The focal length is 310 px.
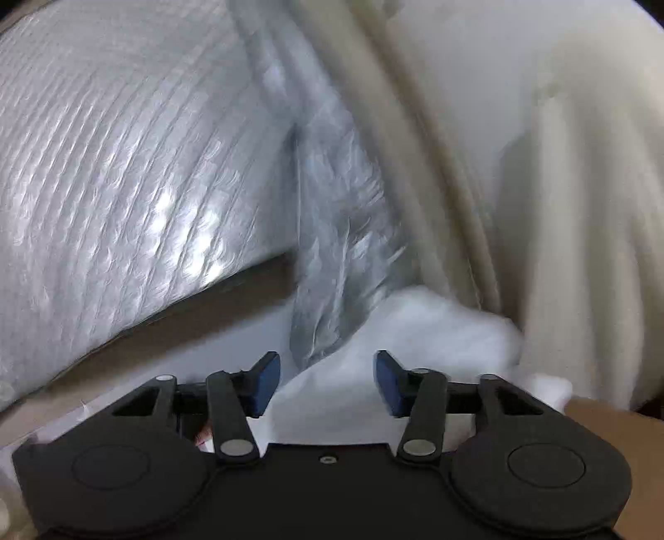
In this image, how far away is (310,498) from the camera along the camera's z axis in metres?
0.04

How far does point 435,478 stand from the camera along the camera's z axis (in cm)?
4.9

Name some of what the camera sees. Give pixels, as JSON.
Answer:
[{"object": "cream curtain", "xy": [518, 165]}, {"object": "wrapped mattress", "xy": [115, 165]}]

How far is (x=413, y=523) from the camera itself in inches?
1.51

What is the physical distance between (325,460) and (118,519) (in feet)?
0.14

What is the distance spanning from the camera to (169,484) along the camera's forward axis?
0.04 meters

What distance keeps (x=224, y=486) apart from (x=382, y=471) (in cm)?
3.0

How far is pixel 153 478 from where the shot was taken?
4.4 centimetres

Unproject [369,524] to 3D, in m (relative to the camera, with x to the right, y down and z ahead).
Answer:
(0.007, 0.037, 0.039)

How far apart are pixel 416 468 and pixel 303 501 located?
0.02 metres

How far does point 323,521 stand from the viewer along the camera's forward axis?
0.04 metres

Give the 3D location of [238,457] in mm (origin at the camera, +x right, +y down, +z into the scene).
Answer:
(-17, 33, 54)

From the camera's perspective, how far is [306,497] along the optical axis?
4.6 centimetres

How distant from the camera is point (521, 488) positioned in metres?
0.04
